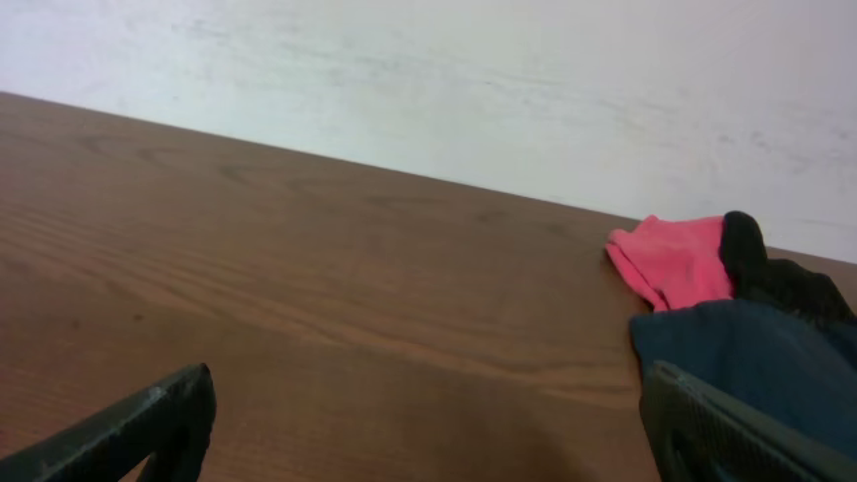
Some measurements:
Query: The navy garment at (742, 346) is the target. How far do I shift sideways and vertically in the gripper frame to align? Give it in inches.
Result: 9.3 to the right; 5.3 down
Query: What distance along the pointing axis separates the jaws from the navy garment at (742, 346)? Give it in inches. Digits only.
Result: 7.4
